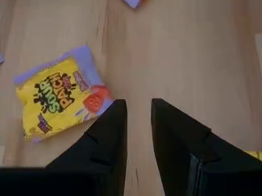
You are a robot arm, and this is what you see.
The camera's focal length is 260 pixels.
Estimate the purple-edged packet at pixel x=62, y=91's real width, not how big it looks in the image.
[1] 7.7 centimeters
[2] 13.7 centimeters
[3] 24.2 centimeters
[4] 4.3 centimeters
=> [1]
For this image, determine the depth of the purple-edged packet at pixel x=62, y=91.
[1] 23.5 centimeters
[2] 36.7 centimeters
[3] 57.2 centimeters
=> [1]
